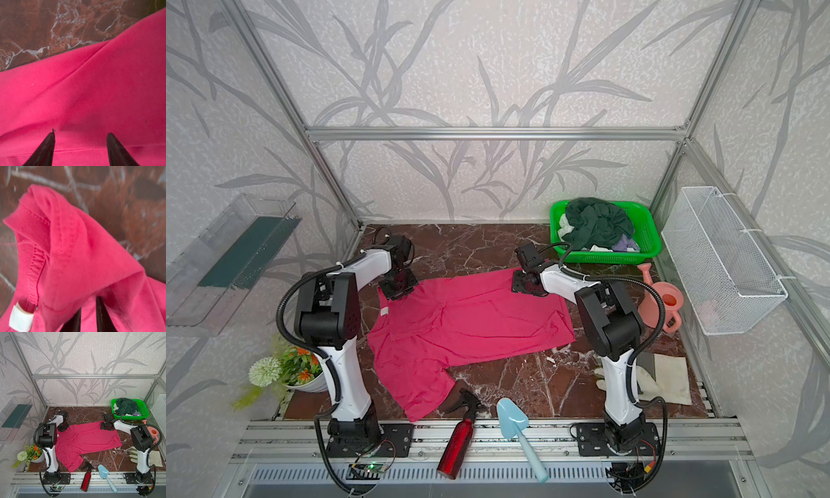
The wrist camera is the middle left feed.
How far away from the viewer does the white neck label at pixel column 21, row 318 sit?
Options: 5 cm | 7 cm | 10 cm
10 cm
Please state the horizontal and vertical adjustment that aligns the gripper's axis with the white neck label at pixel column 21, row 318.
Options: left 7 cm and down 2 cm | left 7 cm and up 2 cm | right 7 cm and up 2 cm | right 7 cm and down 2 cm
left 7 cm and down 2 cm
